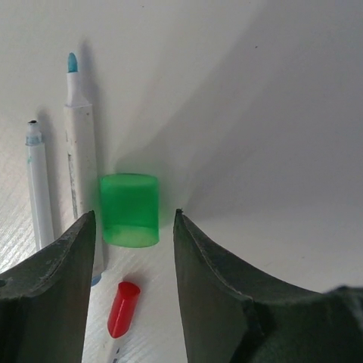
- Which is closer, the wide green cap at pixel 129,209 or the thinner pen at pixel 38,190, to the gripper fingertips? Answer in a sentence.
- Of the two candidates, the wide green cap at pixel 129,209 and the thinner pen at pixel 38,190, the one nearest the TCP is the wide green cap.
